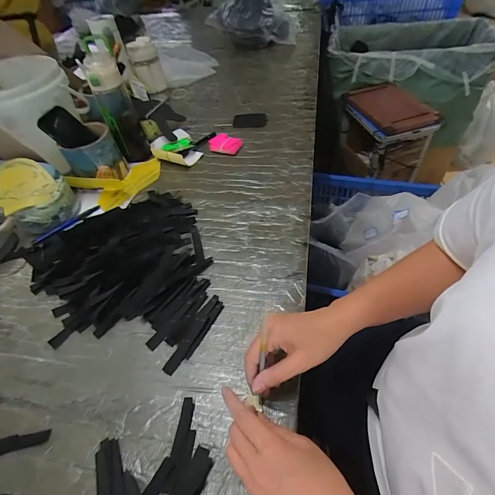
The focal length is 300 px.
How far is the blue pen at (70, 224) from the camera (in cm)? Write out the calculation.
Edge pixels: (32, 244), (100, 206)
Actual size across the view ≈ 15.2 cm
Apparent size = √((100 − 32)² + (244 − 206)²) = 78 px
Depth = focal length × actual size / apparent size = 300 × 15.2 / 78 = 58.5 cm
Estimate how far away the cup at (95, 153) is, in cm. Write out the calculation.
Edge pixels: (90, 122), (121, 179)
Actual size across the view ≈ 14.1 cm
Apparent size = √((121 − 90)² + (179 − 122)²) = 65 px
Depth = focal length × actual size / apparent size = 300 × 14.1 / 65 = 65.1 cm
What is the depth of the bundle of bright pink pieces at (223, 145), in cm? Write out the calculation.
Edge pixels: (209, 141), (241, 147)
Actual size across the view ≈ 8.0 cm
Apparent size = √((241 − 209)² + (147 − 141)²) = 33 px
Depth = focal length × actual size / apparent size = 300 × 8.0 / 33 = 72.7 cm
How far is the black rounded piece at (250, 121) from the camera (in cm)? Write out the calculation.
Edge pixels: (232, 122), (267, 120)
Actual size across the view ≈ 9.3 cm
Apparent size = √((267 − 232)² + (122 − 120)²) = 35 px
Depth = focal length × actual size / apparent size = 300 × 9.3 / 35 = 79.7 cm
